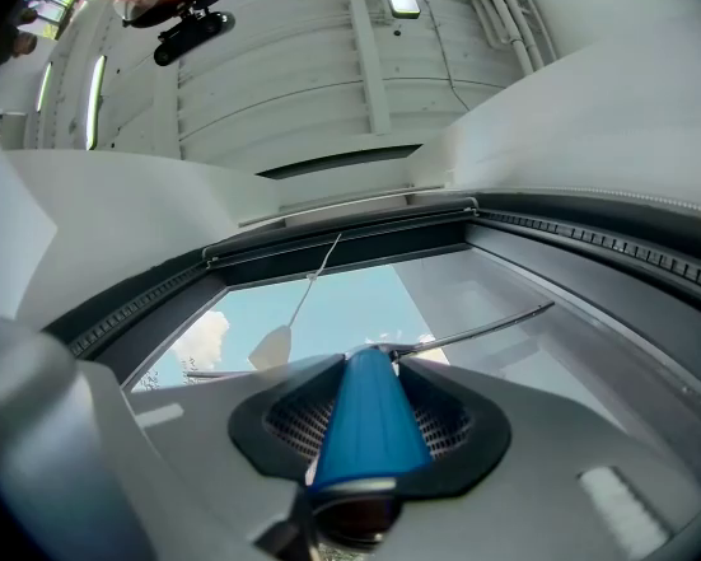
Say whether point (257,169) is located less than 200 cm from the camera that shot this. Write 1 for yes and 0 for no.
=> 1
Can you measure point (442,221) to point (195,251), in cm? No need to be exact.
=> Taking depth into account, point (442,221) and point (195,251) are 60 cm apart.
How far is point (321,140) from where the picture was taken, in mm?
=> Point (321,140) appears at a camera distance of 1183 mm.
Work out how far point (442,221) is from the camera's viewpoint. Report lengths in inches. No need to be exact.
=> The estimated depth of point (442,221) from the camera is 15 in.
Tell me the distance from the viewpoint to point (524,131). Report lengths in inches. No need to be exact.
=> The camera sees point (524,131) at a depth of 8 in.
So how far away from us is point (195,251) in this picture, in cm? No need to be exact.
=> Relative to the camera, point (195,251) sits at a depth of 42 cm.
